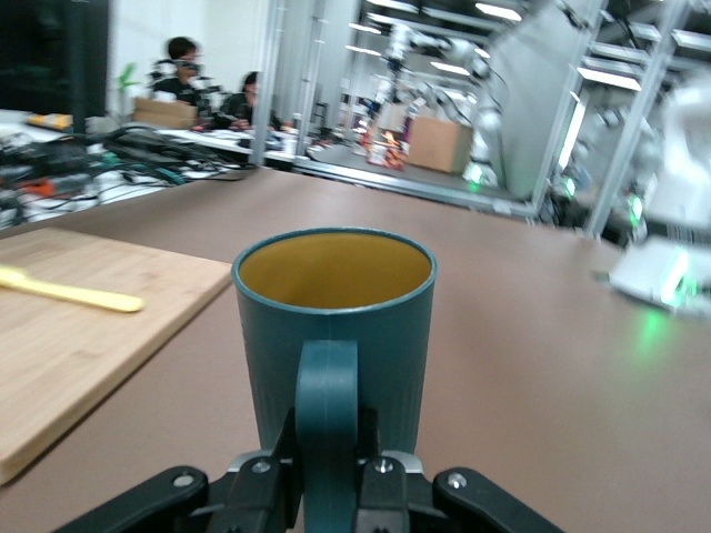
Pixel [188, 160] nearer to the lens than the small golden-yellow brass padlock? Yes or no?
Small golden-yellow brass padlock not visible
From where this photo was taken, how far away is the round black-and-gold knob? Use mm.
No round black-and-gold knob in view
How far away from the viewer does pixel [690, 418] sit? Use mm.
Roughly 409 millimeters
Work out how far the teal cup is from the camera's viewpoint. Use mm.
Roughly 129 millimeters
